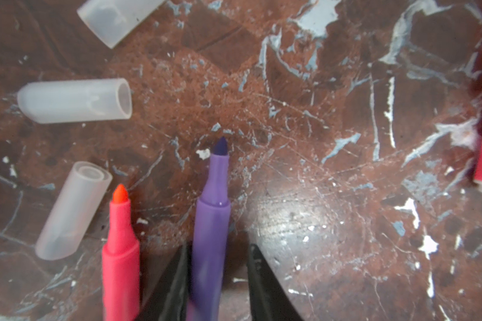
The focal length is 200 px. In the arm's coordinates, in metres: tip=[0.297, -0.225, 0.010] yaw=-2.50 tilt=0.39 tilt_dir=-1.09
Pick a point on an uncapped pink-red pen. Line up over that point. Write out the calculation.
Uncapped pink-red pen: pixel (119, 243)
Going straight down, the gripper lands at: (216, 258)
Error right in the image ≈ -0.040 m
Error up in the image ≈ 0.013 m
Image right, in the arm's axes = (cos(yaw), sin(yaw)) = (cos(-2.50), sin(-2.50)) = (-0.801, -0.598)
Image up, in the arm's axes = (-sin(yaw), cos(yaw)) = (0.598, -0.801)
Move = error right × image right + error up × image up = -0.040 × (-0.801, -0.598) + 0.013 × (0.598, -0.801) = (0.040, 0.014) m
Goal = tip + move = (0.297, -0.225) + (0.040, 0.014) = (0.337, -0.211) m
Length of the move = √(0.040² + 0.014²) = 0.042 m
Already lined up (within 0.02 m)? 0.042 ≥ 0.02, so no
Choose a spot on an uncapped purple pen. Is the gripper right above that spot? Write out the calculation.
Uncapped purple pen: pixel (210, 227)
Going straight down, the gripper lands at: (216, 258)
Error right in the image ≈ -0.003 m
Error up in the image ≈ 0.018 m
Image right, in the arm's axes = (cos(yaw), sin(yaw)) = (cos(-2.50), sin(-2.50)) = (-0.801, -0.598)
Image up, in the arm's axes = (-sin(yaw), cos(yaw)) = (0.598, -0.801)
Move = error right × image right + error up × image up = -0.003 × (-0.801, -0.598) + 0.018 × (0.598, -0.801) = (0.013, -0.013) m
Goal = tip + move = (0.297, -0.225) + (0.013, -0.013) = (0.310, -0.238) m
Length of the move = √(0.013² + (-0.013)²) = 0.018 m
Lined up (within 0.02 m)? 0.018 < 0.02, so yes
